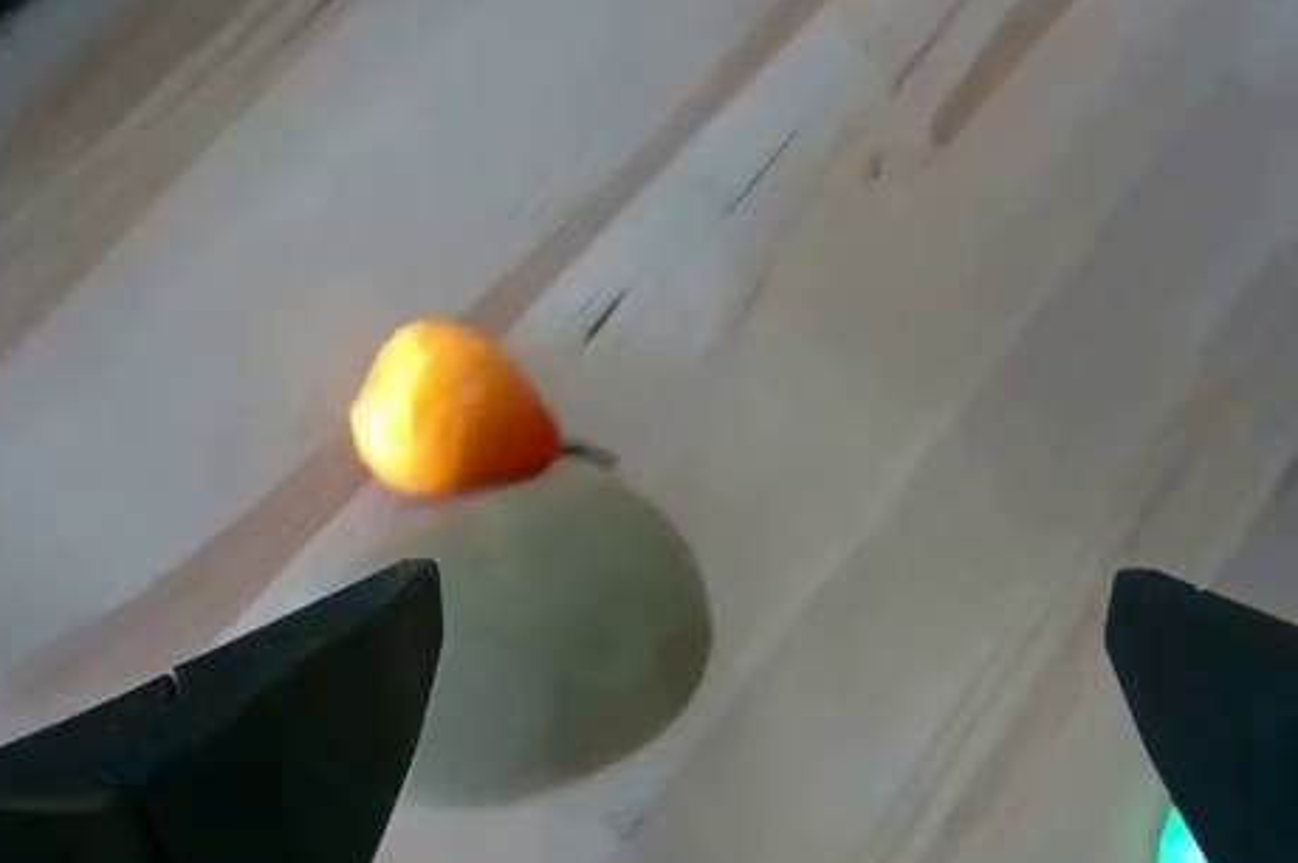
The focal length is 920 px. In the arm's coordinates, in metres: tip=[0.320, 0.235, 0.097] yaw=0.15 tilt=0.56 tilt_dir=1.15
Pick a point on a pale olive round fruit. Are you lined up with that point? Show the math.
Pale olive round fruit: at (557, 635)
Where the gripper would land: (679, 610)
Offset right in the image ≈ -0.020 m
Offset up in the image ≈ -0.003 m
Image right, in the arm's axes = (cos(yaw), sin(yaw)) = (cos(0.15), sin(0.15)) = (0.989, 0.149)
Image up, in the arm's axes = (-sin(yaw), cos(yaw)) = (-0.149, 0.989)
Move = offset right · image right + offset up · image up = -0.020 · (0.989, 0.149) + (-0.003) · (-0.149, 0.989) = (-0.019, -0.006) m
Target = tip + move = (0.320, 0.235) + (-0.019, -0.006) = (0.301, 0.229) m
Length of the move = √((-0.019)² + (-0.006)²) = 0.01992 m
Lined up (within 0.02 m)? 0.01992 < 0.02, so yes
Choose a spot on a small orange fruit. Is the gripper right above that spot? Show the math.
Small orange fruit: at (455, 410)
Where the gripper would land: (679, 610)
Offset right in the image ≈ -0.035 m
Offset up in the image ≈ 0.033 m
Image right, in the arm's axes = (cos(yaw), sin(yaw)) = (cos(0.15), sin(0.15)) = (0.989, 0.149)
Image up, in the arm's axes = (-sin(yaw), cos(yaw)) = (-0.149, 0.989)
Move = offset right · image right + offset up · image up = -0.035 · (0.989, 0.149) + 0.033 · (-0.149, 0.989) = (-0.040, 0.027) m
Target = tip + move = (0.320, 0.235) + (-0.040, 0.027) = (0.280, 0.262) m
Length of the move = √((-0.040)² + 0.027²) = 0.048 m
Lined up (within 0.02 m)? 0.048 ≥ 0.02, so no
